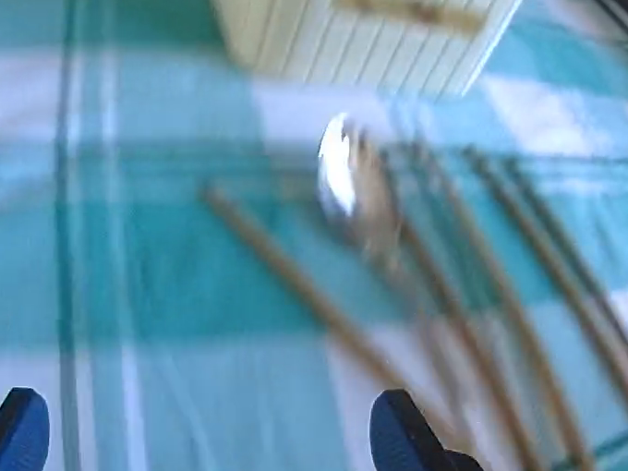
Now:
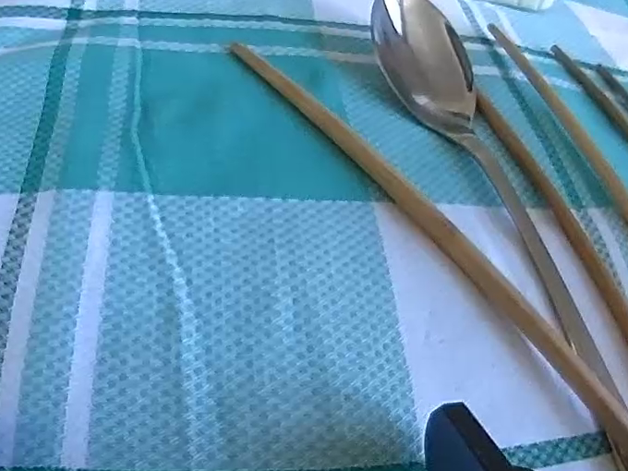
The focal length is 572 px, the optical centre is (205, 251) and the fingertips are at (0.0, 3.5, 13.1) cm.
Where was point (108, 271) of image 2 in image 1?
[144, 418]
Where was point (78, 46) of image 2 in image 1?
[74, 198]
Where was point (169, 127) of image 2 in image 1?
[164, 285]
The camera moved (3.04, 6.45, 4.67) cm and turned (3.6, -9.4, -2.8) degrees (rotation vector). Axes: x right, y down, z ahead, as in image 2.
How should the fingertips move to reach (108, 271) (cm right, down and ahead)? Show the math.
Match in image 1: (144, 418)
Lens distortion: small
Corrected for the turn = (144, 418) rotated by (-3.6, 9.4, 2.8) degrees = (229, 456)
Disparity in y = 456 − 271 = 185 px
Pixels from centre = 456 − 251 = 205 px
Depth = (focal length × move down − pixels from centre × move ahead) ÷ disparity = (572 × 6.45 − 205 × 4.67) ÷ 185 = (3689.4 − 957.35) ÷ 185 = 2732.05 ÷ 185 = 14.8 cm
Right of the camera = (x − centre x) × depth ÷ focal length = (108 − 205) × 14.8 ÷ 572 = -2.5 cm
Down from the camera = (y − centre y) × depth ÷ focal length = (271 − 251) × 14.8 ÷ 572 = 0.5 cm
Offset = (right, down, depth) − fingertips = (-2.5, 0.5, 14.8) − (0.0, 3.5, 13.1) = (-2.5, -3.0, 1.7) cm
Between the fingers? no
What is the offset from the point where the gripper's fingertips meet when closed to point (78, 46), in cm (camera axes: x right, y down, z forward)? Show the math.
Match in image 1: (74, 198)
Lens distortion: significant, but it mostly cancels in the depth
Corrected for the turn = (74, 198) rotated by (-3.6, 9.4, 2.8) degrees = (172, 231)
Disparity in y = 231 − 46 = 185 px
Pixels from centre = 231 − 251 = -20 px
Depth = (focal length × move down − pixels from centre × move ahead) ÷ disparity = (572 × 6.45 − (-20) × 4.67) ÷ 185 = (3689.4 − (-93.4)) ÷ 185 = 3782.8 ÷ 185 = 20.4 cm
Right of the camera ≈ -4.9 cm
Down from the camera ≈ -7.8 cm
Offset = (right, down, depth) − fingertips = (-4.9, -7.8, 20.4) − (0.0, 3.5, 13.1) = (-4.9, -11.3, 7.3) cm
Between the fingers? no
